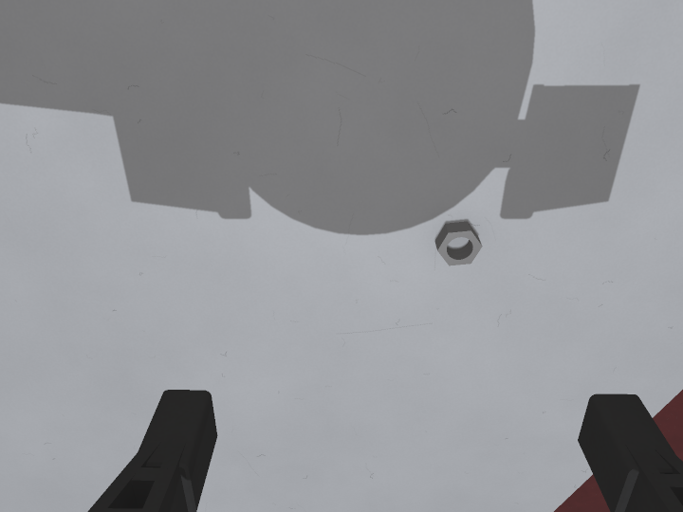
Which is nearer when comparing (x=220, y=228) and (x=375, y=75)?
(x=375, y=75)

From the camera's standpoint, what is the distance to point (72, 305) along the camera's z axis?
207mm

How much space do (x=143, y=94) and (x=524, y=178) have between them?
0.394 ft

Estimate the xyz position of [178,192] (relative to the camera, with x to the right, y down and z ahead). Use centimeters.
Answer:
(-5.3, -2.1, 18.2)

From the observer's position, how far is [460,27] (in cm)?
15.5

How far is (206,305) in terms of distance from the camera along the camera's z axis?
0.207 meters

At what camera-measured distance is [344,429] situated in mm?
241

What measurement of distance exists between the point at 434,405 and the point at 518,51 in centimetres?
14.2

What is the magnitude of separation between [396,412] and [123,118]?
155 millimetres

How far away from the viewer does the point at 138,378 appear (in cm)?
22.6

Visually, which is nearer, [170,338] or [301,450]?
[170,338]

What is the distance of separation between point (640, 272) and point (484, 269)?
55 millimetres

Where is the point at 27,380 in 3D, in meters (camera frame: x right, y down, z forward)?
(-0.128, 0.051, 0.227)

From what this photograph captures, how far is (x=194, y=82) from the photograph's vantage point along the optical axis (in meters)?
0.164

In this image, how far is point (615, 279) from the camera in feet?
0.652

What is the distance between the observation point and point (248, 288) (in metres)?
0.202

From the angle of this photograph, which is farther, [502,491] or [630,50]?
[502,491]
